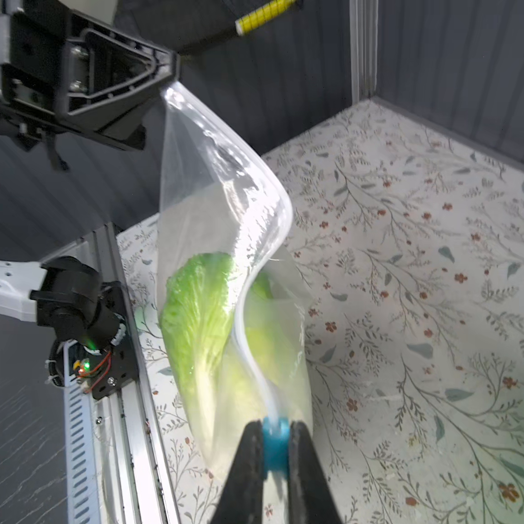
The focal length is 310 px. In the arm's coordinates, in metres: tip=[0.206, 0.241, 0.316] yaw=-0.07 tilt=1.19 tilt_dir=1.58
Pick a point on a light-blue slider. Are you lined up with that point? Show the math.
Light-blue slider: pixel (276, 446)
Where the gripper would land if lowered vertically: (332, 516)
Error right in the picture: about 0.002 m
Error up in the picture: about -0.004 m
Picture right, in the arm's axes = (cos(yaw), sin(yaw)) = (cos(-0.07), sin(-0.07)) = (0.998, -0.070)
Picture up, in the arm's axes = (-sin(yaw), cos(yaw)) = (0.070, 0.998)
Move = error right * picture right + error up * picture up = 0.002 * (0.998, -0.070) + (-0.004) * (0.070, 0.998) = (0.002, -0.004) m
New position = tip + move = (0.206, 0.241) + (0.002, -0.004) = (0.208, 0.237) m
Length of the move = sqrt(0.002^2 + (-0.004)^2) = 0.004 m
Lined up (within 0.02 m)? 0.004 < 0.02, so yes
